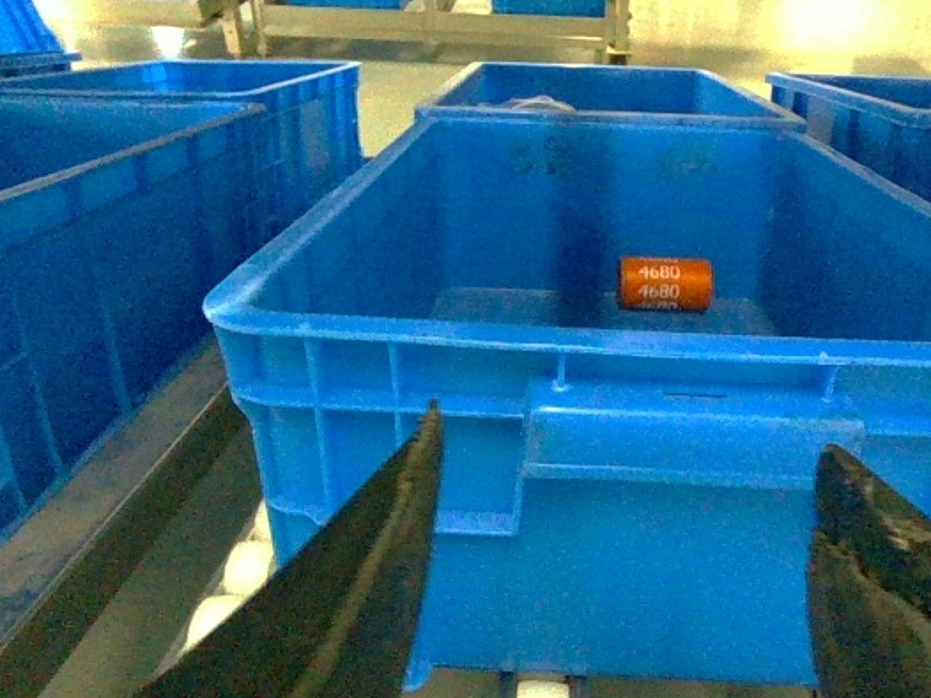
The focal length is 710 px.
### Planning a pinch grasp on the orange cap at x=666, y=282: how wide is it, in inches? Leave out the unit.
1.8

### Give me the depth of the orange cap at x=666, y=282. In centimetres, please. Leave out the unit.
59.4

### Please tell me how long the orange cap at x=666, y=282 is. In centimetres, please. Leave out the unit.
8.1

